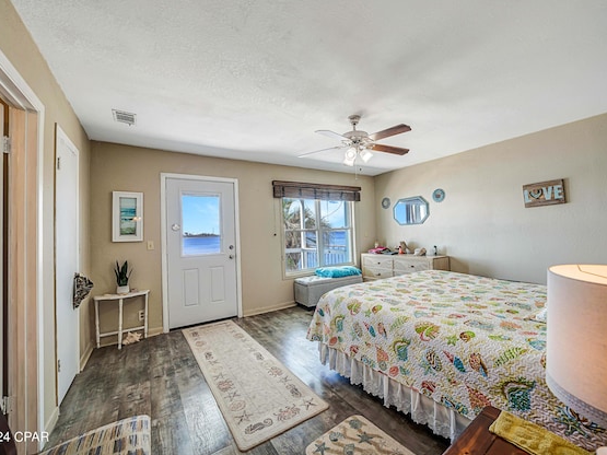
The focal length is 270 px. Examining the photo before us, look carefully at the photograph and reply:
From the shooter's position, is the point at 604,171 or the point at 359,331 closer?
the point at 359,331

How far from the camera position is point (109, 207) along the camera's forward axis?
11.1ft

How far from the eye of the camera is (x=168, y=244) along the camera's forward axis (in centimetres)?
370

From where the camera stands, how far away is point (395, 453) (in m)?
1.55

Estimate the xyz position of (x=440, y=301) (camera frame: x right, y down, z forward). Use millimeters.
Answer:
(1104, 591, 2137)

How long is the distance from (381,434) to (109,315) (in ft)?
10.4

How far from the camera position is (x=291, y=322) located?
3823mm

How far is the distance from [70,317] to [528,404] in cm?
320

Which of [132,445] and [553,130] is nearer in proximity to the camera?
[132,445]

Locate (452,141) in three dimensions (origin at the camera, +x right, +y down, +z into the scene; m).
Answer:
(1.99, -1.14, 3.50)

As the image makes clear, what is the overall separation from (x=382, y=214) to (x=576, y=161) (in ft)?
10.0

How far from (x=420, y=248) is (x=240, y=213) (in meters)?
3.00

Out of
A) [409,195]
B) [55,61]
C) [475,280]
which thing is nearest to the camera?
[55,61]

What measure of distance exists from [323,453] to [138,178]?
3.49 meters

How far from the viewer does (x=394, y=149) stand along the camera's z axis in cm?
290

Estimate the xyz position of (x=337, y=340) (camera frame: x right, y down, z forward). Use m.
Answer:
(0.30, 0.96, 2.33)

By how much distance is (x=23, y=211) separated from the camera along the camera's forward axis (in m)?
1.68

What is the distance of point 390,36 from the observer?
1.59 meters

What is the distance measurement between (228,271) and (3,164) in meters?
2.68

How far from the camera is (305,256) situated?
16.2ft

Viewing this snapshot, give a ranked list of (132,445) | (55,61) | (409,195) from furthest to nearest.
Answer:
(409,195), (55,61), (132,445)

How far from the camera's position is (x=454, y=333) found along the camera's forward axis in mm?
1563

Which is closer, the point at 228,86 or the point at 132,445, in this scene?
the point at 132,445
